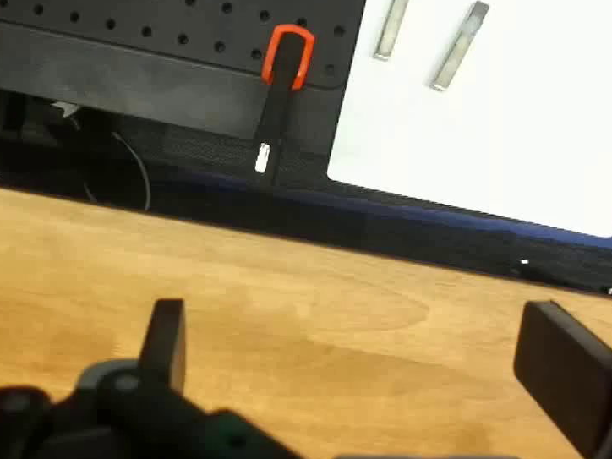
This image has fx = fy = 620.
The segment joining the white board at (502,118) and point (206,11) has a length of 21.8 centimeters.
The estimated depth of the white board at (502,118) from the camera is 45.6 centimeters.
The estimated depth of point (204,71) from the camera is 43.2 centimeters.
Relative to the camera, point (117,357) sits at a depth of 46.8 centimeters.
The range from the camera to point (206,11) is 42.7 centimeters.
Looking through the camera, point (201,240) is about 46.0 centimeters away.
